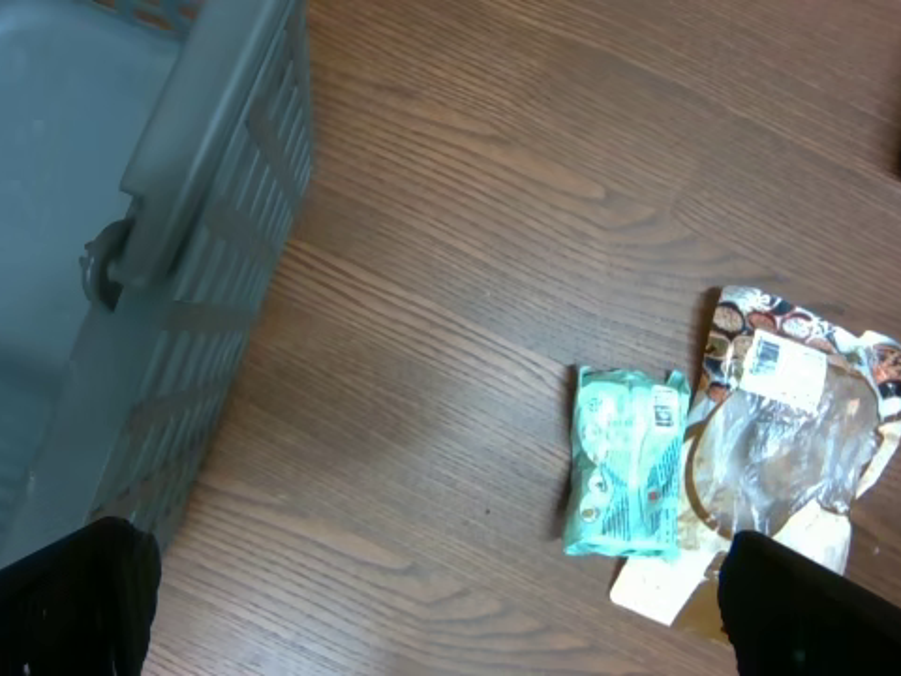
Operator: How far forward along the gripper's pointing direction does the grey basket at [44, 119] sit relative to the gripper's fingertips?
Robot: Around 33.2 cm
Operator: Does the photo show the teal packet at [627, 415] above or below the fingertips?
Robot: Above
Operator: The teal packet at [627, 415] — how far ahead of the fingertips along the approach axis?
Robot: Around 25.8 cm
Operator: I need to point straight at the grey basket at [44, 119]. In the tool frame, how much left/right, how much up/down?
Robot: 24.5 cm to the left, 3.0 cm up
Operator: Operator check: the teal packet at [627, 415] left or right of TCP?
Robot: Right
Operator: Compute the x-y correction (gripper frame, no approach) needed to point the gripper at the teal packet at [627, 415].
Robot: 12.5 cm to the right, 14.3 cm down
